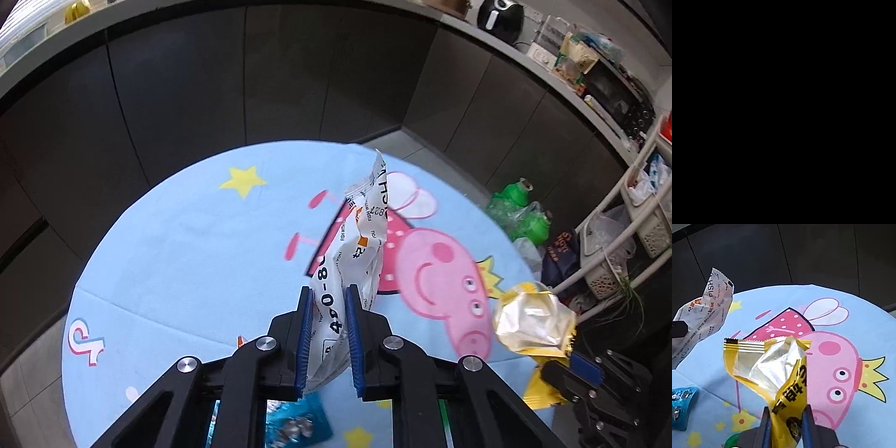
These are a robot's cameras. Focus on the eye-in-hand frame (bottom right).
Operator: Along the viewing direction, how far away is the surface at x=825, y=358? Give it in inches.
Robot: 10.4 inches
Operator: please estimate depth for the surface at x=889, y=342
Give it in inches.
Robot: 10.2 inches
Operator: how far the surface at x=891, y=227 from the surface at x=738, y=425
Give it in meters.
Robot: 1.086 meters
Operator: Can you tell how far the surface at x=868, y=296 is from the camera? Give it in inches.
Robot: 42.6 inches
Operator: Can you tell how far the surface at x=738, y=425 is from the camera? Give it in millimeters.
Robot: 219 millimeters
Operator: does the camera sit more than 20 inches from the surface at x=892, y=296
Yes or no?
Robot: Yes
